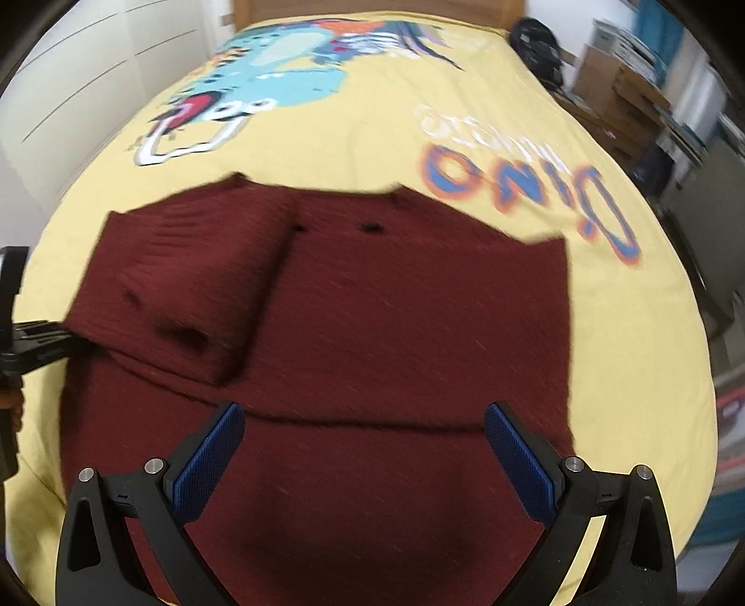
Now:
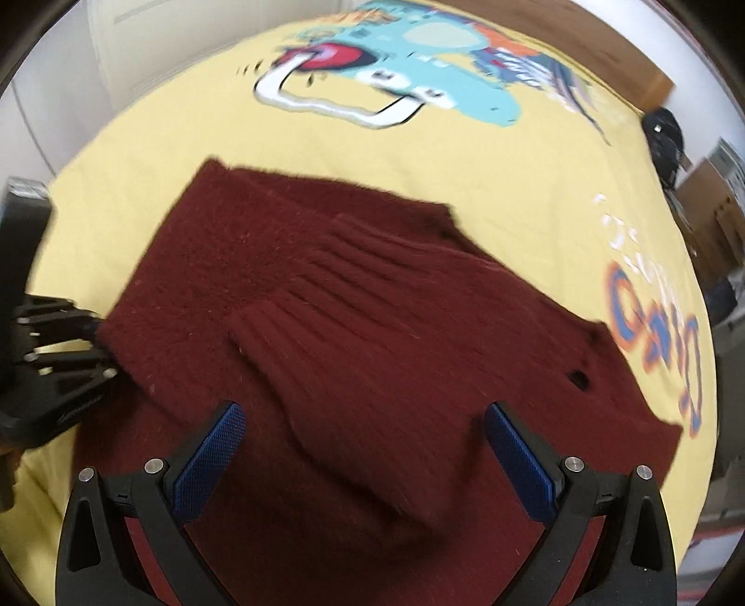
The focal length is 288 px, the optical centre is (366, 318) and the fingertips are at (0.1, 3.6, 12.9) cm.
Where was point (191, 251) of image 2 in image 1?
[101, 261]
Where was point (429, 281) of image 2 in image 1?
[215, 214]
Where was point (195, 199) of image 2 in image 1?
[101, 236]
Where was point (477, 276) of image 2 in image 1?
[244, 197]
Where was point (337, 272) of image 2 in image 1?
[166, 234]
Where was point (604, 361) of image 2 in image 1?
[409, 211]
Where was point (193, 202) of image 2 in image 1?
[100, 238]
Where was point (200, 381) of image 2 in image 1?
[112, 321]
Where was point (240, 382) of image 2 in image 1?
[129, 306]
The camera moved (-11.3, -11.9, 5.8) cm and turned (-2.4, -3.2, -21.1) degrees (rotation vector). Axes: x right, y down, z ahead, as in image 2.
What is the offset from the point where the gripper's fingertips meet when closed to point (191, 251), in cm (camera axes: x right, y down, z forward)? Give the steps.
Same point in image 1: (101, 261)
Lens distortion: too large to triangulate
Depth: about 16.0 cm
Right of the camera: about -11.5 cm
Down from the camera: about -4.4 cm
Offset = (right, down, depth) - fingertips = (-11.5, -4.4, 16.0) - (0.1, 3.6, 12.9) = (-11.6, -8.0, 3.1) cm
Between the fingers? no
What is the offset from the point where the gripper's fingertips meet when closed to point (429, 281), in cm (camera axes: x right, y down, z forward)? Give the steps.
Same point in image 1: (215, 214)
Lens distortion: too large to triangulate
Depth: about 15.6 cm
Right of the camera = (x - centre x) * depth / focal length = (429 - 366) * 15.6 / 288 = 3.4 cm
Down from the camera = (y - centre y) * depth / focal length = (281 - 318) * 15.6 / 288 = -2.0 cm
Offset = (right, down, depth) - fingertips = (3.4, -2.0, 15.6) - (0.1, 3.6, 12.9) = (3.3, -5.6, 2.7) cm
Between the fingers? no
